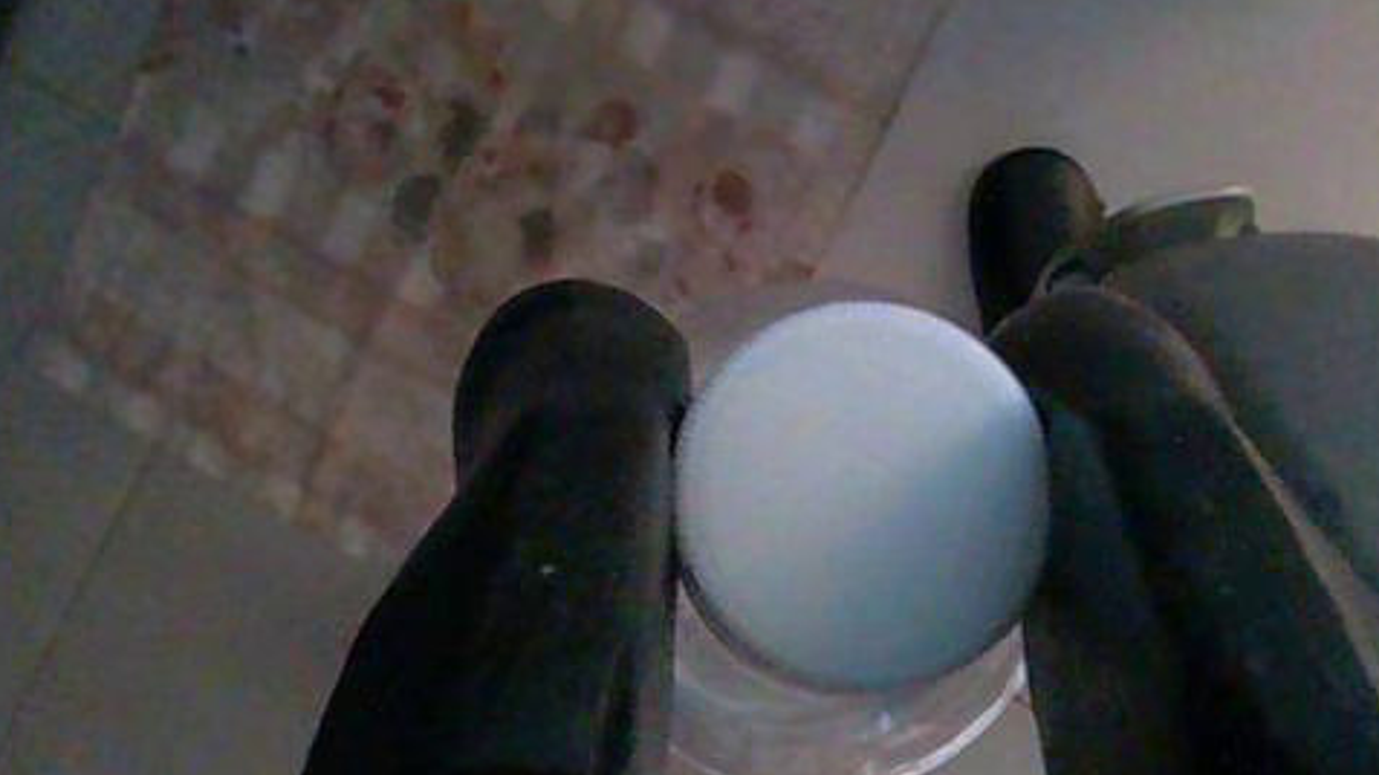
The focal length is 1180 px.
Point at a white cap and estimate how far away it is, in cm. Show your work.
Location: (862, 455)
Opposite edges: (861, 305), (861, 689)
Size in the image = 689 − 305 = 384 px
True size ≈ 2.6 cm
Depth = focal length × true size ÷ size in the image = 1180 × 2.6 ÷ 384 = 8.0 cm
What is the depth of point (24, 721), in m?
0.736
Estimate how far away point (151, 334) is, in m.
0.689
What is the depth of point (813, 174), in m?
0.631
